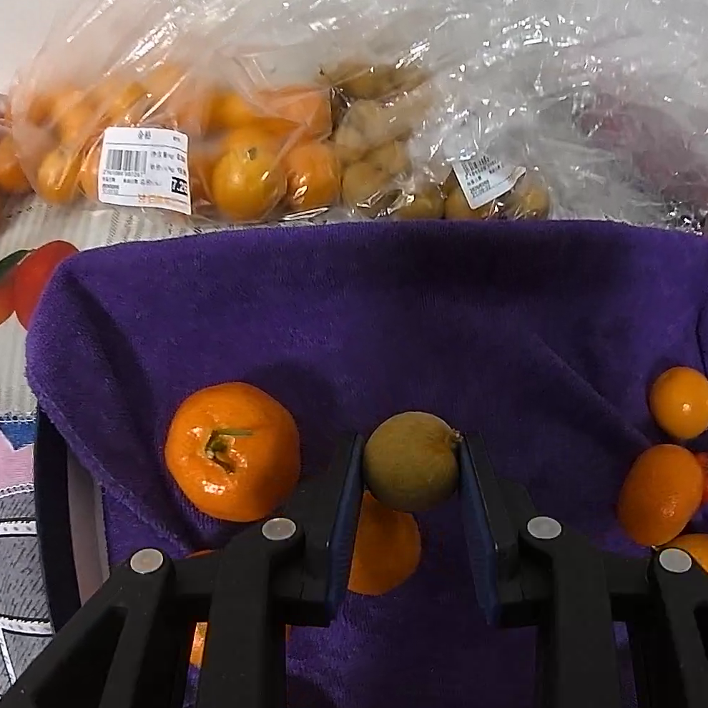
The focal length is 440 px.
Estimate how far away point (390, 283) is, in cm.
17.0
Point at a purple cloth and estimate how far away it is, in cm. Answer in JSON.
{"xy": [533, 335], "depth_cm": 18.3}
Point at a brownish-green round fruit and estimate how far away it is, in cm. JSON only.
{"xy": [410, 464], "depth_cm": 10.8}
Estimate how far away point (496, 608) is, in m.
0.063
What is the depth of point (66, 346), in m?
0.114
